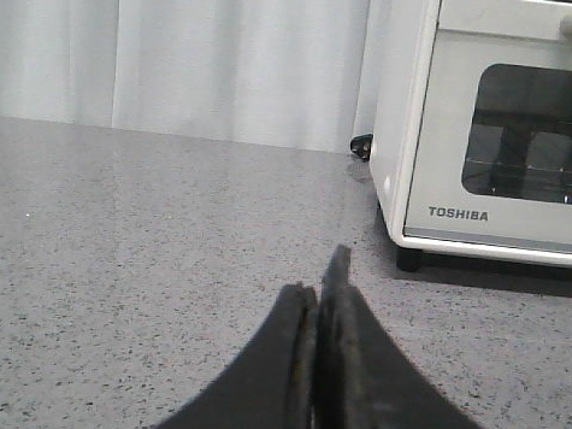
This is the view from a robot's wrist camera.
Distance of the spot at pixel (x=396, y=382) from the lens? 81 mm
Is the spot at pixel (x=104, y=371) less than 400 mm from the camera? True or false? true
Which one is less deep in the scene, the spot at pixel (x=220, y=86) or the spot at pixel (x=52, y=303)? the spot at pixel (x=52, y=303)
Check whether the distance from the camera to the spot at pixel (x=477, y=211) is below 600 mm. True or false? true
